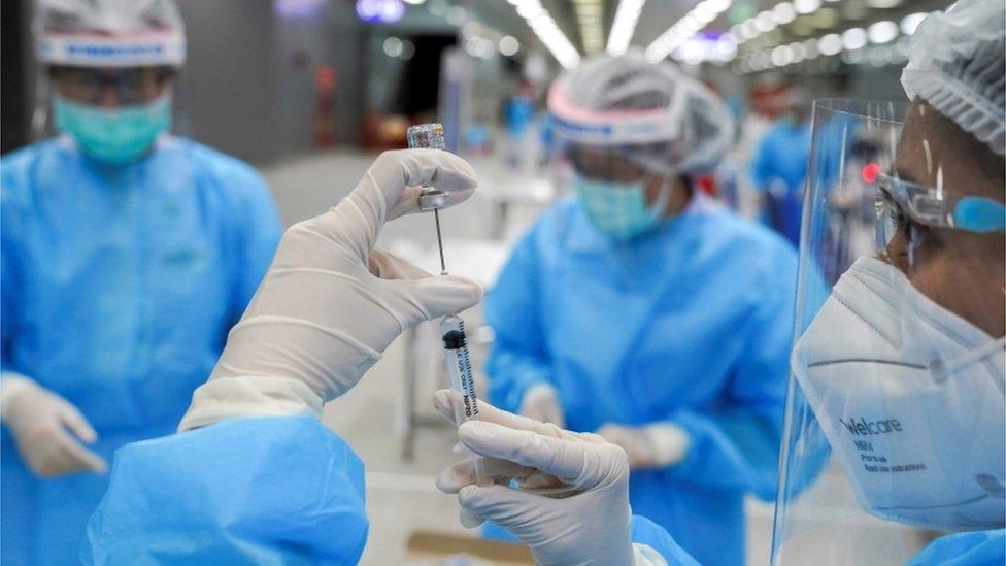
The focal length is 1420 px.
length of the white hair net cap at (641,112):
0.25 metres
